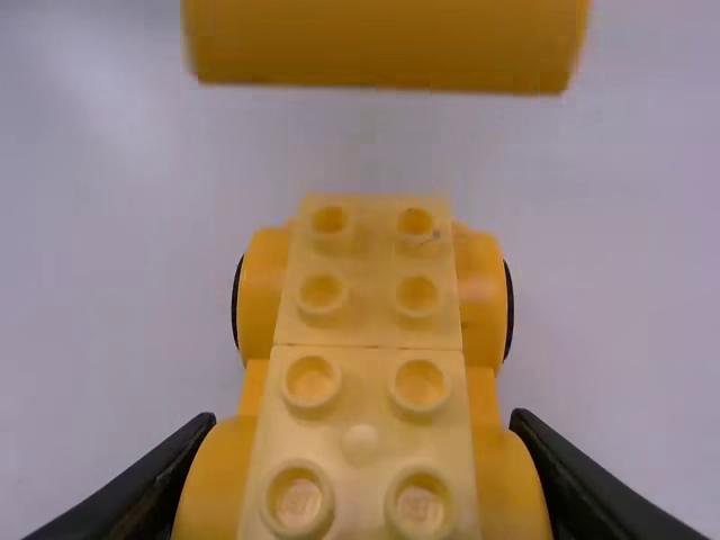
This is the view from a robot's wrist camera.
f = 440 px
- point (444, 71) z-depth (meters): 0.040
- distant one of point (378, 271), point (257, 173): point (257, 173)
- camera proximity point (387, 387) vs point (169, 183): point (387, 387)
- deeper of point (690, 266) and point (676, 377): point (690, 266)
